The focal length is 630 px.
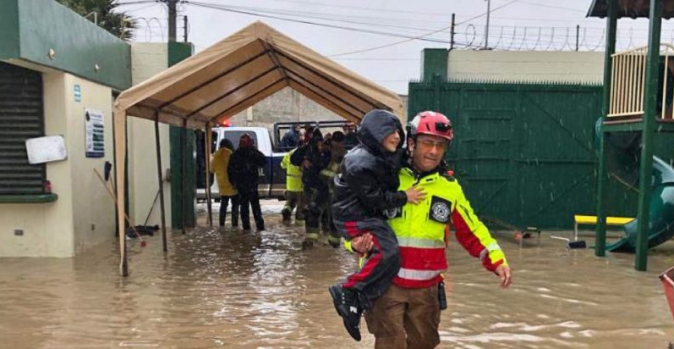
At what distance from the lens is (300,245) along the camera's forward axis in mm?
10189

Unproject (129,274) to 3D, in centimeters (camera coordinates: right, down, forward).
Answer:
(-253, 122, 763)

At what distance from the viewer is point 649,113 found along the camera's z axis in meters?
8.30

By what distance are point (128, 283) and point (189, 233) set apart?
14.1 feet

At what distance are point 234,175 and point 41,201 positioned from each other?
3.92 meters

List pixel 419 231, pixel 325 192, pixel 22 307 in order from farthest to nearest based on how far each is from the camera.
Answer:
pixel 325 192 > pixel 22 307 > pixel 419 231

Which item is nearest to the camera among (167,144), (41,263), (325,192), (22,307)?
(22,307)

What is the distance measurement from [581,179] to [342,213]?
951 centimetres

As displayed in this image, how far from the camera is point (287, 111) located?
32757 mm

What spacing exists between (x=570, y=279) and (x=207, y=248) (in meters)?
5.25

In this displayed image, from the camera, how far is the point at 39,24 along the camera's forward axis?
7558 millimetres

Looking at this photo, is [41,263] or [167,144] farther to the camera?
[167,144]

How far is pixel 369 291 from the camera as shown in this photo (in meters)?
3.53

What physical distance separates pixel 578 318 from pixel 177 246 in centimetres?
610

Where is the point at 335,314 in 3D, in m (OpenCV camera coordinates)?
(-0.02, 1.34, 6.06)

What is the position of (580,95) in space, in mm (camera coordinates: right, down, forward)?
(4483, -1456, 11882)

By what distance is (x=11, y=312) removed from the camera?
19.0ft

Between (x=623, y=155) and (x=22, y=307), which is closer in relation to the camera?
(x=22, y=307)

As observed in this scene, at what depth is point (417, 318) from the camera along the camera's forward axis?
3683 millimetres

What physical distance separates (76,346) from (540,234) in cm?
891

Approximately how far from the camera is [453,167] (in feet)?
38.7

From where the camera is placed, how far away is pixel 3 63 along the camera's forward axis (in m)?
8.00

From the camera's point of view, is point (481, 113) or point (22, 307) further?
point (481, 113)
